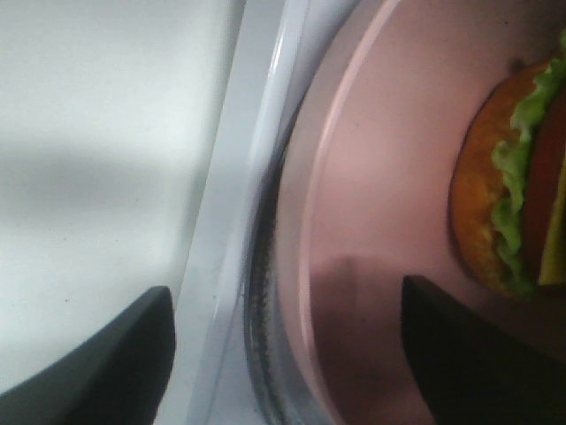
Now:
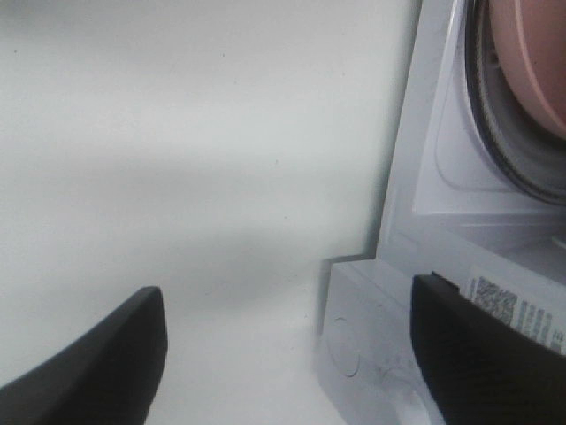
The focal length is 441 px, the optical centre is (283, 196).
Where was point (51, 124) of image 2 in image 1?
out of view
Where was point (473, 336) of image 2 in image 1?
on the gripper
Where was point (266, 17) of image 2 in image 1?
out of view
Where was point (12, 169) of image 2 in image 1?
out of view
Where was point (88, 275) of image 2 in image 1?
out of view
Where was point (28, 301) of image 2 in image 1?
out of view
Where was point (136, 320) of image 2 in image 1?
on the gripper
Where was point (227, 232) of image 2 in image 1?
out of view
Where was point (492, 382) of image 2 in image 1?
on the gripper
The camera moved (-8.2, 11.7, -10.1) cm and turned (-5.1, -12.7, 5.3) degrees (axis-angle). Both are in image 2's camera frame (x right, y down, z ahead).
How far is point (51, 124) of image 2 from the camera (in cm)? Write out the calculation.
In image 1: out of view, so can't triangulate
Depth ≈ 23.5 cm
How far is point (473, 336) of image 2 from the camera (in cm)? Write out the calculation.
In image 1: it moves with the camera, so can't triangulate
Depth ≈ 8.7 cm
